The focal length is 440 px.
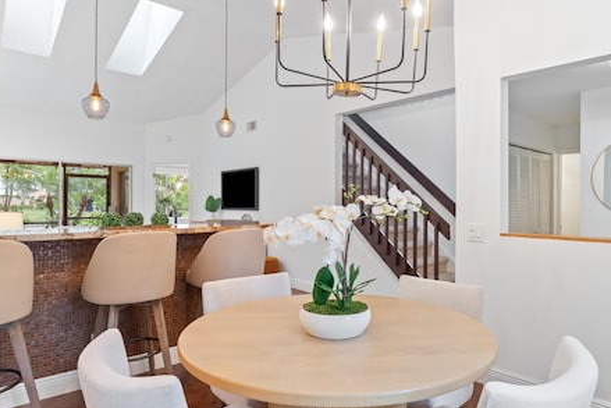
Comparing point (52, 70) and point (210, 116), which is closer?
point (52, 70)

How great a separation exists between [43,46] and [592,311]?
21.6ft

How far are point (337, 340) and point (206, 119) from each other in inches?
275

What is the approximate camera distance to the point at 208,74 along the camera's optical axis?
6.78 m

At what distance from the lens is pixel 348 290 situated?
5.10 ft

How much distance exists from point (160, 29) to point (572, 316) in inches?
229

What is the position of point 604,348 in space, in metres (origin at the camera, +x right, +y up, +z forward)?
(1.69, -0.82, 2.34)

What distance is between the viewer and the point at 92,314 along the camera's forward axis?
305 centimetres

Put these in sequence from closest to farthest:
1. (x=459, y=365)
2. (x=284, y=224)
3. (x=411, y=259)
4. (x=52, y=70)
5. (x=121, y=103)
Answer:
(x=459, y=365), (x=284, y=224), (x=411, y=259), (x=52, y=70), (x=121, y=103)

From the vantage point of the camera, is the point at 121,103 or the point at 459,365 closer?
the point at 459,365

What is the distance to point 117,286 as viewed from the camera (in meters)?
2.68

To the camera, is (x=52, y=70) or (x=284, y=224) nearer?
(x=284, y=224)

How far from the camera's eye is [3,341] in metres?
2.74

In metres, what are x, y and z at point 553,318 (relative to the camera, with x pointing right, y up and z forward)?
(1.50, -0.69, 2.54)

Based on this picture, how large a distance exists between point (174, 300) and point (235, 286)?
4.57 ft

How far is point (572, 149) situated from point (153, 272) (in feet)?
18.0

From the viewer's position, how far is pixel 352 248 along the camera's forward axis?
5.03 m

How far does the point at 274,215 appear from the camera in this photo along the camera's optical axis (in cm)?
633

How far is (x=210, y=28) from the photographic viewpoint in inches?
222

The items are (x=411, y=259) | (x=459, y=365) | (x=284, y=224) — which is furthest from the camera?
(x=411, y=259)

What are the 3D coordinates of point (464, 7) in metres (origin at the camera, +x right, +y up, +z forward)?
(1.12, 1.38, 2.97)

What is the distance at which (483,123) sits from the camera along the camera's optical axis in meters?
2.84

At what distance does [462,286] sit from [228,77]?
5698mm
